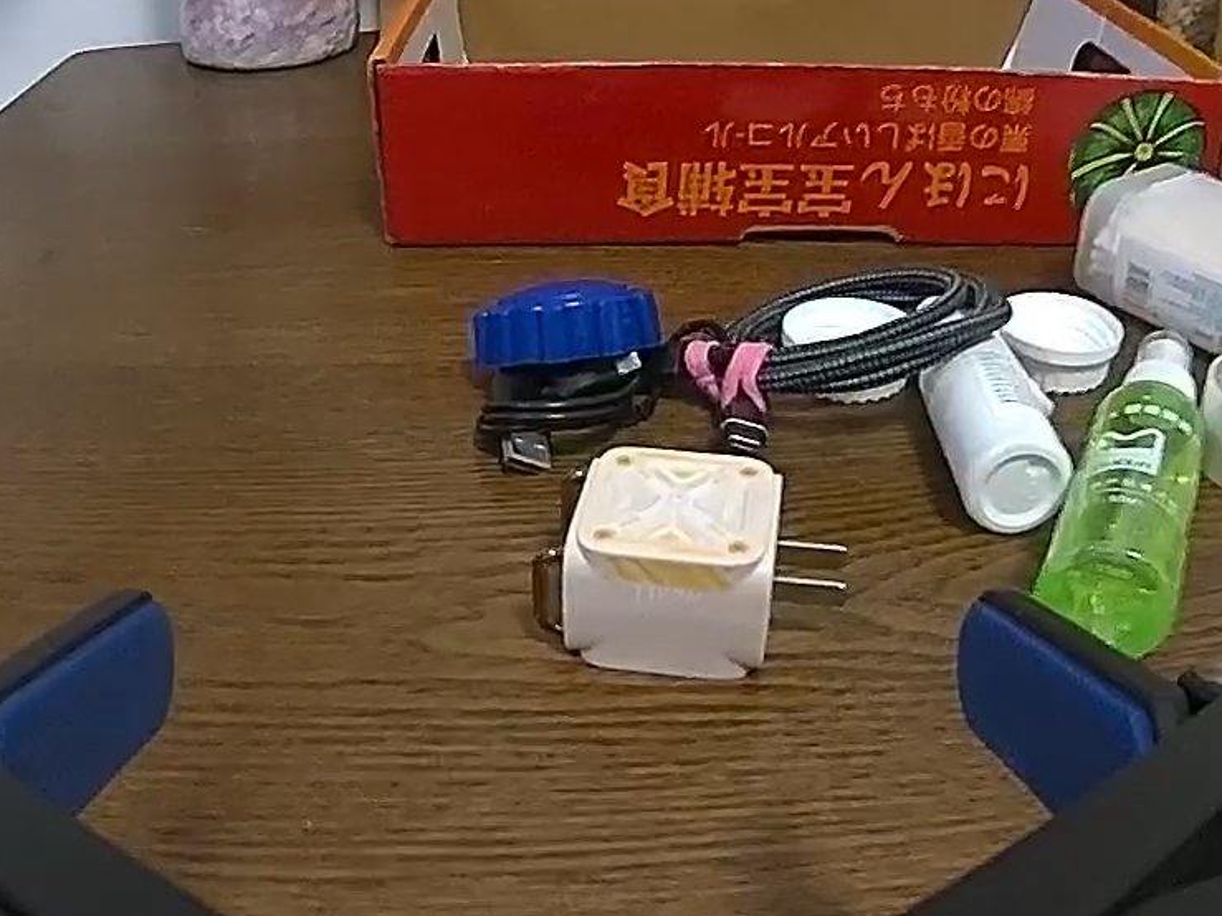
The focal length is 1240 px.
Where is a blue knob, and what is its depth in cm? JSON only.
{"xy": [553, 323], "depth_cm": 33.9}
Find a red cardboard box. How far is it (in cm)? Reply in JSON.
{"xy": [744, 91], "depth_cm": 43.1}
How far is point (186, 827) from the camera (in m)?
0.216
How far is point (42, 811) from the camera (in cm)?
7.2
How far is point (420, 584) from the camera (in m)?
0.286
